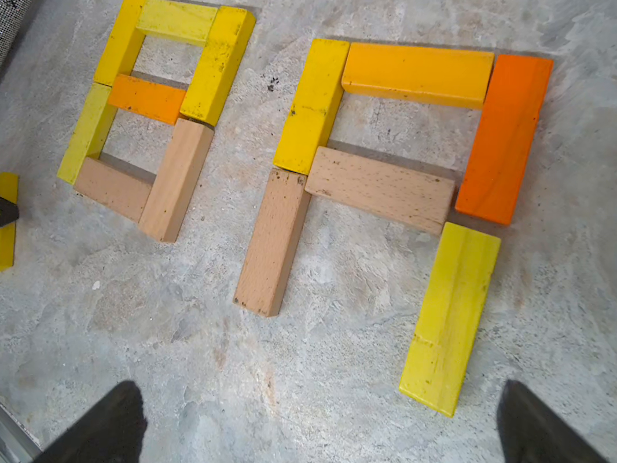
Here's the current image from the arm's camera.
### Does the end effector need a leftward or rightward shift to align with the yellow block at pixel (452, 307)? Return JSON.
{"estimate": "right"}

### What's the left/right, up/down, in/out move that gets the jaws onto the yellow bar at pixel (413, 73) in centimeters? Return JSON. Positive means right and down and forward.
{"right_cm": 6.2, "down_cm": -3.0, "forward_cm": 18.8}

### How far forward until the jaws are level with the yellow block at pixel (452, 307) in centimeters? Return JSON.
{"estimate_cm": 9.7}

